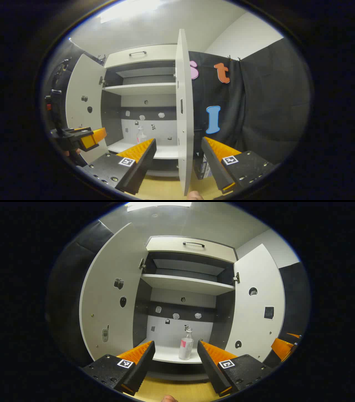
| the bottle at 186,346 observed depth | 13.9 inches. |
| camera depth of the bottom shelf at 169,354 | 16.0 inches. |
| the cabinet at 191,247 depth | 14.8 inches. |
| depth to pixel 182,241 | 14.8 inches. |
